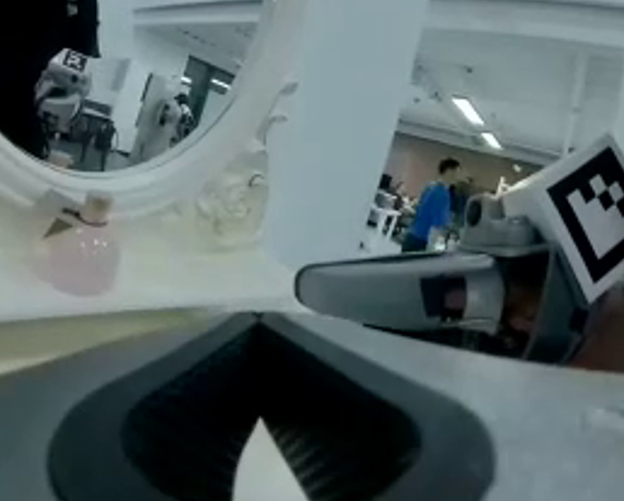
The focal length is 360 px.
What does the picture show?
A gripper's view of a white surface with a pink bottle beside an ornate mirror, with a room and a person in the background.
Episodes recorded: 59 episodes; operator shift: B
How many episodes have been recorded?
59 episodes have been recorded.
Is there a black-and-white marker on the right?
Yes, there is.
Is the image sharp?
No, it's rather blurry.
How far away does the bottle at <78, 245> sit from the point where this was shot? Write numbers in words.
three hundred thirty-seven millimetres
